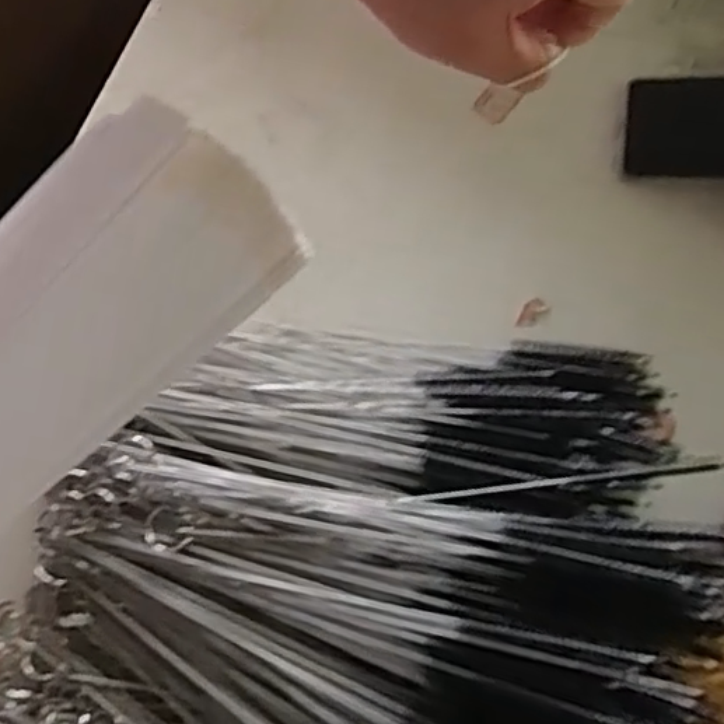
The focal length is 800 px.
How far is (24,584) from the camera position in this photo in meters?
0.48

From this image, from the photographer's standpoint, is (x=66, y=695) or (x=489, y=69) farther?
(x=66, y=695)

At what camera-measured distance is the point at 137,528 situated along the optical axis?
460 mm

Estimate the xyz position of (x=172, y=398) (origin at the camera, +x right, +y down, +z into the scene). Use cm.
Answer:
(-11.4, 2.1, 47.5)

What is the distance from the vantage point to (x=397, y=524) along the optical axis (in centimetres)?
46.5

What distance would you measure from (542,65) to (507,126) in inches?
8.97

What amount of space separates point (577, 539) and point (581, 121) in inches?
11.78

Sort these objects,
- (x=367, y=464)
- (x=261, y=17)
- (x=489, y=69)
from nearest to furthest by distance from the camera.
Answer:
(x=489, y=69) < (x=367, y=464) < (x=261, y=17)

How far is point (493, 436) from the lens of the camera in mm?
491

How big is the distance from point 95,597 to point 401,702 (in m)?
0.17

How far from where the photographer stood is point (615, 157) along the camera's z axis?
1.956 ft

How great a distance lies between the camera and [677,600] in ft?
1.45

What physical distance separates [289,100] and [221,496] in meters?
0.28

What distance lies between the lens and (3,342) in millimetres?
346

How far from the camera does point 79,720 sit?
456 millimetres

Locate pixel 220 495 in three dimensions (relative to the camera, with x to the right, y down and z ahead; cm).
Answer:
(-8.2, 7.3, 46.3)

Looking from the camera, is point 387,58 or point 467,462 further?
point 387,58

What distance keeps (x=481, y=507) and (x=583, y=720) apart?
0.329 ft

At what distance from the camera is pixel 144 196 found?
1.076ft

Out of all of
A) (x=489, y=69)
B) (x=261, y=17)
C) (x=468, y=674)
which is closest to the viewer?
(x=489, y=69)

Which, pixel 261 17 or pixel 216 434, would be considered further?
pixel 261 17

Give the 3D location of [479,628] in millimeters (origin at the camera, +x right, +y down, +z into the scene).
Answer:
(51, 125, 443)

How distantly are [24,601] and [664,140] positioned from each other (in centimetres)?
51.0
